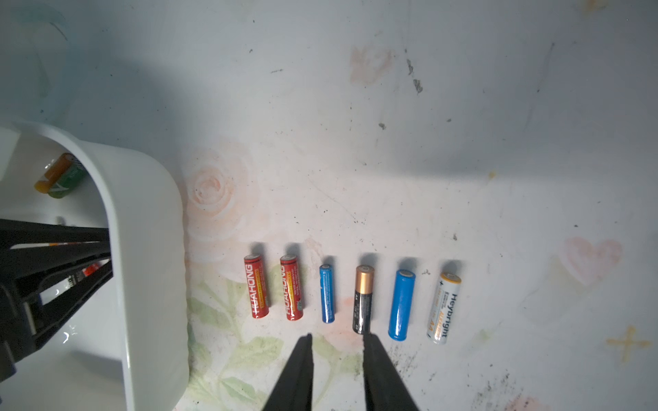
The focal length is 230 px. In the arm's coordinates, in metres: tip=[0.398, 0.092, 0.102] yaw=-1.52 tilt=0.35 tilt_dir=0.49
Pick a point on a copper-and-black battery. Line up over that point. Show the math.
Copper-and-black battery: at (364, 270)
Where the gripper would land: (348, 261)
Offset right in the picture ≈ 0.013 m
Offset up in the picture ≈ -0.002 m
Picture right, in the arm's axes = (cos(yaw), sin(yaw)) = (cos(-1.52), sin(-1.52)) = (0.051, -0.999)
Picture up, in the arm's axes = (-sin(yaw), cos(yaw)) = (0.999, 0.051)
Move = offset right × picture right + offset up × picture up = 0.013 × (0.051, -0.999) + (-0.002) × (0.999, 0.051) = (-0.001, -0.013) m
Goal = tip + move = (0.398, 0.092) + (-0.001, -0.013) = (0.397, 0.079) m
Distance to move = √((-0.001)² + (-0.013)²) = 0.013 m
Lined up before the move (within 0.02 m)? 0.013 < 0.02, so yes
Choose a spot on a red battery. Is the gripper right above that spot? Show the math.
Red battery: at (259, 301)
Where the gripper would land: (348, 261)
Offset right in the picture ≈ -0.070 m
Offset up in the picture ≈ -0.032 m
Picture right, in the arm's axes = (cos(yaw), sin(yaw)) = (cos(-1.52), sin(-1.52)) = (0.051, -0.999)
Picture up, in the arm's axes = (-sin(yaw), cos(yaw)) = (0.999, 0.051)
Move = offset right × picture right + offset up × picture up = -0.070 × (0.051, -0.999) + (-0.032) × (0.999, 0.051) = (-0.036, 0.068) m
Goal = tip + move = (0.398, 0.092) + (-0.036, 0.068) = (0.362, 0.160) m
Distance to move = √((-0.036)² + 0.068²) = 0.077 m
Lined up (within 0.02 m)? 0.077 ≥ 0.02, so no
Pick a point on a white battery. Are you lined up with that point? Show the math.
White battery: at (449, 284)
Where the gripper would land: (348, 261)
Offset right in the picture ≈ 0.072 m
Offset up in the picture ≈ -0.007 m
Picture right, in the arm's axes = (cos(yaw), sin(yaw)) = (cos(-1.52), sin(-1.52)) = (0.051, -0.999)
Picture up, in the arm's axes = (-sin(yaw), cos(yaw)) = (0.999, 0.051)
Move = offset right × picture right + offset up × picture up = 0.072 × (0.051, -0.999) + (-0.007) × (0.999, 0.051) = (-0.003, -0.072) m
Goal = tip + move = (0.398, 0.092) + (-0.003, -0.072) = (0.395, 0.020) m
Distance to move = √((-0.003)² + (-0.072)²) = 0.072 m
Lined up (within 0.02 m)? 0.072 ≥ 0.02, so no
